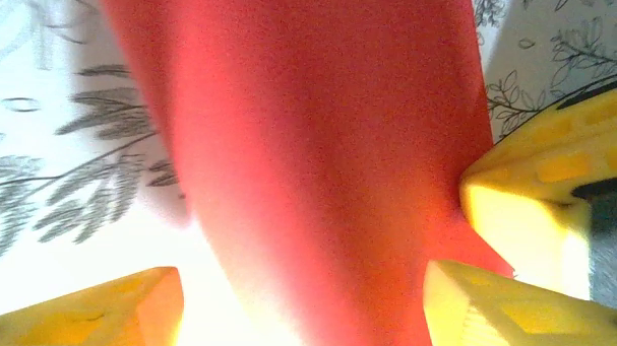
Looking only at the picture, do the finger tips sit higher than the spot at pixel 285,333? yes
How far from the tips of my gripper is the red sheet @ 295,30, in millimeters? 60 millimeters
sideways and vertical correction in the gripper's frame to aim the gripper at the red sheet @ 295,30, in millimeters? 2 millimeters to the left, then 54 millimeters up
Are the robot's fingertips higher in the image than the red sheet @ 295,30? no
